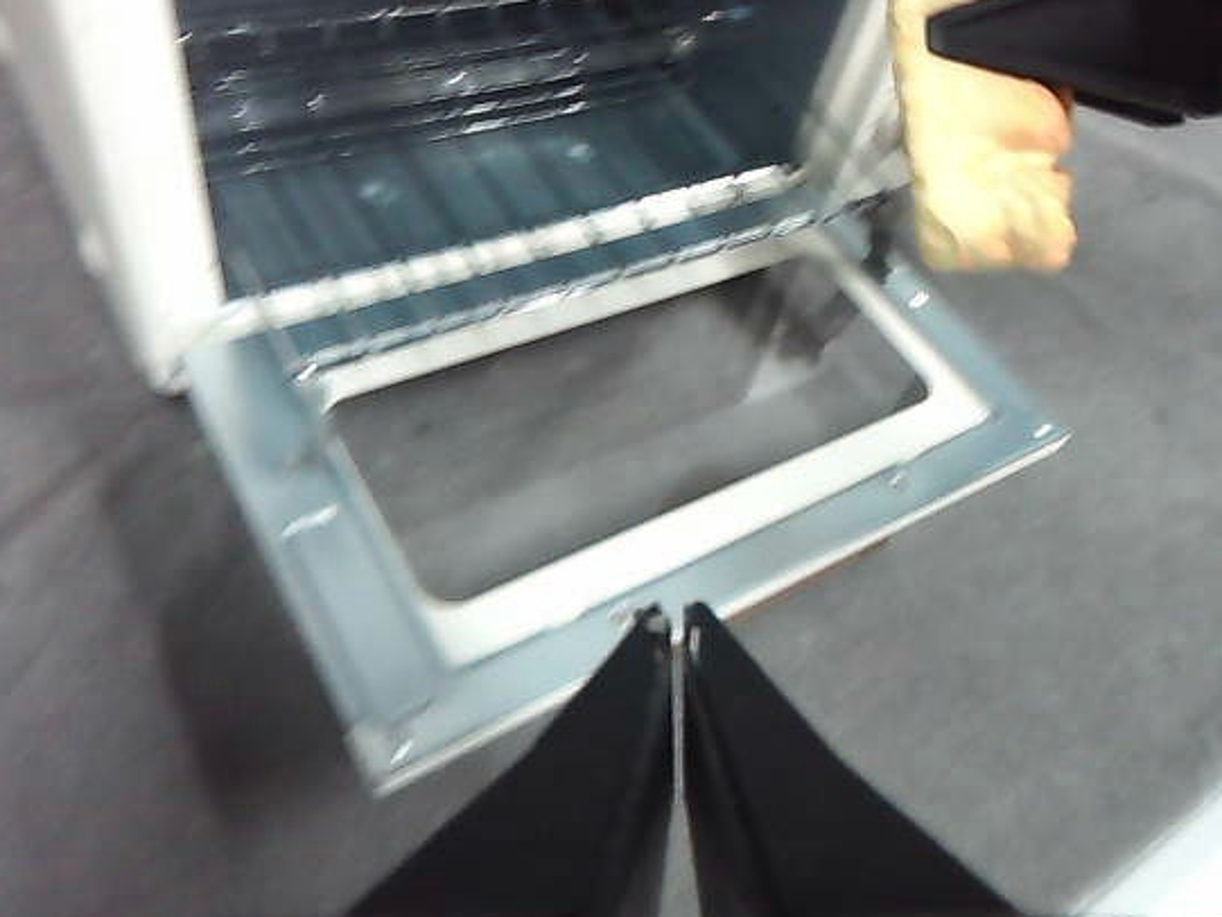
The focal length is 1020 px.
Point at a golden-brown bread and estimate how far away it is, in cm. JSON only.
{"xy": [985, 134], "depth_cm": 27.3}
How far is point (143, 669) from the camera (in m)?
0.313
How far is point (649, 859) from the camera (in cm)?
9.4
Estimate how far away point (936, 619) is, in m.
0.395
